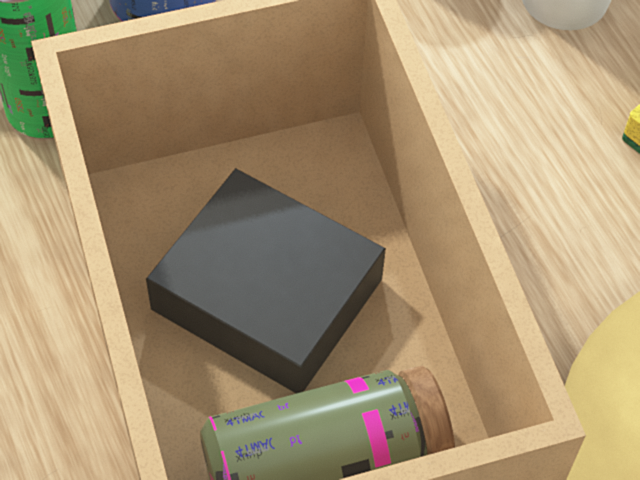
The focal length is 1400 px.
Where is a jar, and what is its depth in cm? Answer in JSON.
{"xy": [331, 430], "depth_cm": 70.2}
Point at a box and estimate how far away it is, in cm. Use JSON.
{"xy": [266, 280], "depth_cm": 77.5}
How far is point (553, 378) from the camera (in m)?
0.657
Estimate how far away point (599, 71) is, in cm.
90.9
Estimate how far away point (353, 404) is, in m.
0.710
